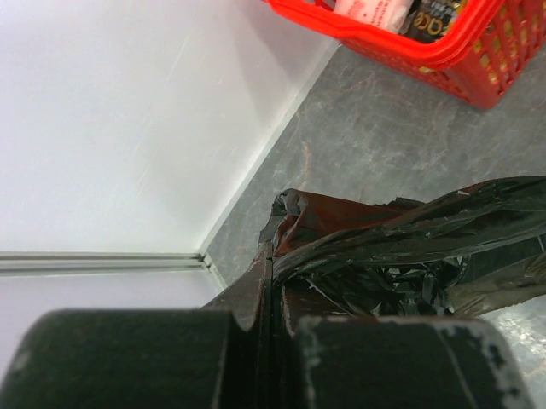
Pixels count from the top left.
In this picture, how far from the camera is the surface at (300, 80) (mm)? Number only.
Answer:
636
Give the depth of the surface at (18, 302) relative to the camera. [mm] Number only.
Answer:
520
Would the surface at (72, 144) be more than 800 mm from the camera in this shot? Return a boolean.
Answer:
false
Estimate the camera's range to the surface at (362, 197). [mm] Number only.
Answer:
534
What's the camera's distance to the surface at (161, 123) (mm)? Number only.
Answer:
551
